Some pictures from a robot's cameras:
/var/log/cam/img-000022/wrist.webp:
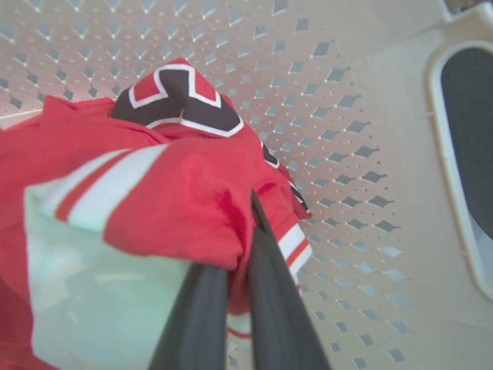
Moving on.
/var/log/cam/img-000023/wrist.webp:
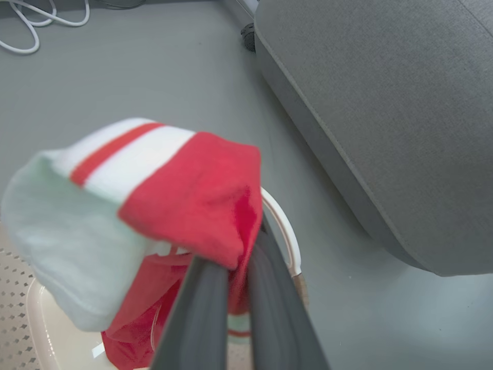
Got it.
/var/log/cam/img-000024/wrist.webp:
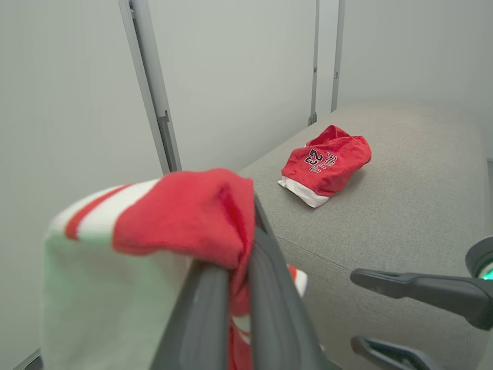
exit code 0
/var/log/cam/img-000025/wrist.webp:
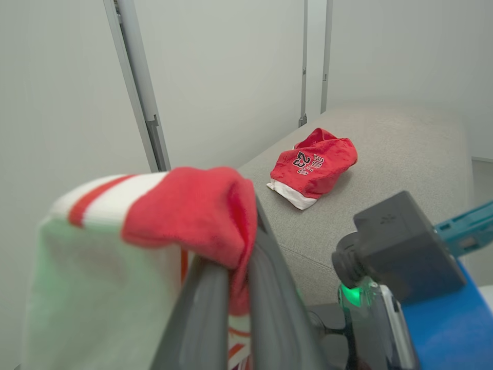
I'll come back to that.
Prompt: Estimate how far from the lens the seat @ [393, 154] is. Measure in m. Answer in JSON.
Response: {"value_m": 0.66}

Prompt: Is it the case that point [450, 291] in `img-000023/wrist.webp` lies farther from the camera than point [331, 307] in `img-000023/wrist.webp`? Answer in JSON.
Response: {"value": true}

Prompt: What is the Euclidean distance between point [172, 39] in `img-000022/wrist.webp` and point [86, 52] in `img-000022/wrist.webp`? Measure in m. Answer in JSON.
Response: {"value_m": 0.04}

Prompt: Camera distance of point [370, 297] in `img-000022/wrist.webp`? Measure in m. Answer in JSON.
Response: {"value_m": 0.13}

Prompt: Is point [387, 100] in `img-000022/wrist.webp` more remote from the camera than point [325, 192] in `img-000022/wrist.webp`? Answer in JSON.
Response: {"value": false}

